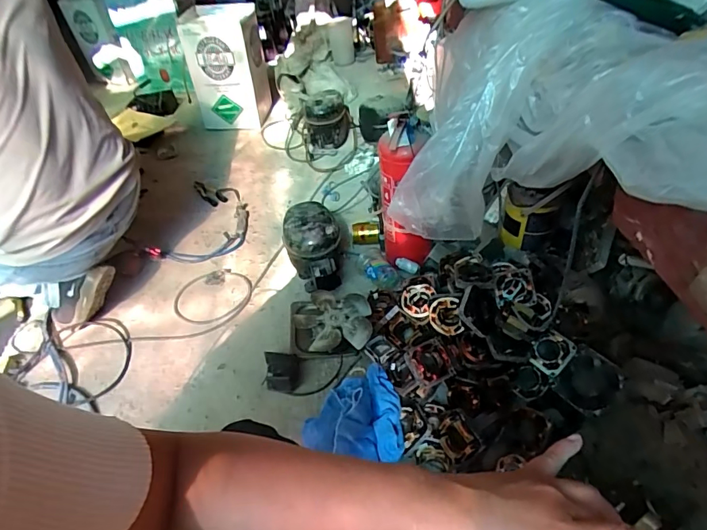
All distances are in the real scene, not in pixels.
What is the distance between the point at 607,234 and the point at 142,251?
123.8cm

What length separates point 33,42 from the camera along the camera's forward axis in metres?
0.835

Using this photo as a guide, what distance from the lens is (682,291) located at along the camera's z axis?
42.3 centimetres

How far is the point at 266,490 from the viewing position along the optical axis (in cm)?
32.7

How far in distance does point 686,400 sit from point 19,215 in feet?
4.308

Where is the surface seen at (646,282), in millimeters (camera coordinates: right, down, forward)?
(631, 38, 982)

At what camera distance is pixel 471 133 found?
0.596 meters

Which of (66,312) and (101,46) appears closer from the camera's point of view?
(66,312)

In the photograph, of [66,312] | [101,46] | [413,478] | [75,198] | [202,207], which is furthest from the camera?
[101,46]

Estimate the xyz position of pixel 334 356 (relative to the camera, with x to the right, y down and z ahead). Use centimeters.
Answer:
(-4.5, 21.1, 105.6)

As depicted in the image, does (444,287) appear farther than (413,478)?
Yes

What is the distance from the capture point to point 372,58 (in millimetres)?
2329

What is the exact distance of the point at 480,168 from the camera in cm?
61.7

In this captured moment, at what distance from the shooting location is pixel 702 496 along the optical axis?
78.5 centimetres

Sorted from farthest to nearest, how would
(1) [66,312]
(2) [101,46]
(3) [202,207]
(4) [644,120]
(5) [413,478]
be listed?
(2) [101,46] → (3) [202,207] → (1) [66,312] → (4) [644,120] → (5) [413,478]

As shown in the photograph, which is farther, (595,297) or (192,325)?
(192,325)

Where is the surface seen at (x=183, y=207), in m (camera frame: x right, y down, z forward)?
(-0.574, -0.195, 1.535)

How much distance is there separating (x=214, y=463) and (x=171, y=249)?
3.690ft

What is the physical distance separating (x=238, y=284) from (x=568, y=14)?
97.7cm

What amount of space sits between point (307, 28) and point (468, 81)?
1.817 m

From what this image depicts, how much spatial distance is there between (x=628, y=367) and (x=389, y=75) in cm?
184.9

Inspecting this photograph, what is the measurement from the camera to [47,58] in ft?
2.830

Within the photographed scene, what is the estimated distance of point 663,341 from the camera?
93.6 cm
